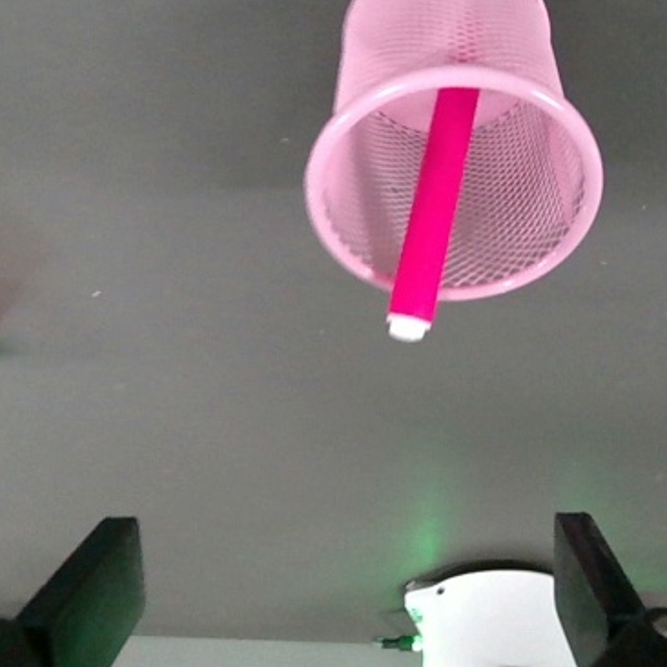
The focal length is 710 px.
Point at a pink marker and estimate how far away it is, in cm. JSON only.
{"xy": [412, 312], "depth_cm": 22.6}
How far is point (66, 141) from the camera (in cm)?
32.5
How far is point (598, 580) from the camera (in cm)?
12.0
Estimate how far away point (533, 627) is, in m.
0.617
